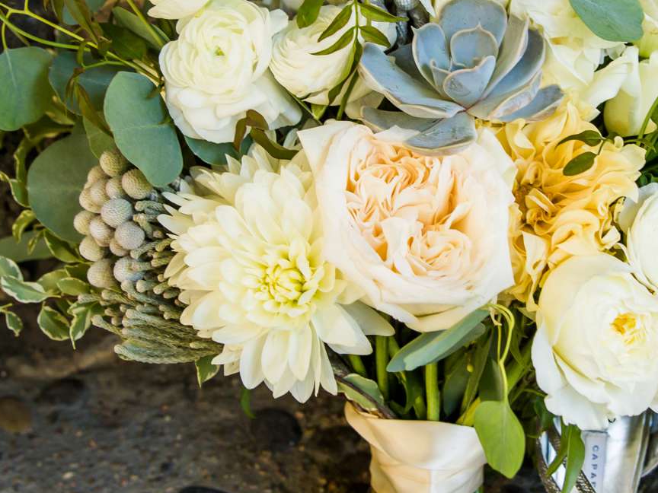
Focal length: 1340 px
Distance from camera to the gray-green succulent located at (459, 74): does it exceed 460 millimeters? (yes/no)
yes
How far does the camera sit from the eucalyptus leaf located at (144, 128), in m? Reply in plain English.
From the viewpoint of this photo, the eucalyptus leaf located at (144, 128) is 0.687 meters away.
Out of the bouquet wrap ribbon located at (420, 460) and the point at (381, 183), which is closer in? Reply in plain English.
The bouquet wrap ribbon located at (420, 460) and the point at (381, 183) differ in depth, and the closer of them is the point at (381, 183).
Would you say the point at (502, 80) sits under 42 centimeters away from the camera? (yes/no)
no
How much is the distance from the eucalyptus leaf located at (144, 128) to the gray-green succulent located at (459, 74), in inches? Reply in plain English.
Measured in 3D, the distance from the eucalyptus leaf located at (144, 128) to the gray-green succulent located at (459, 74) is 6.6 inches.
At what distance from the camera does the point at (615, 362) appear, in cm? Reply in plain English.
Relative to the camera, the point at (615, 362) sits at a depth of 65.1 centimeters.
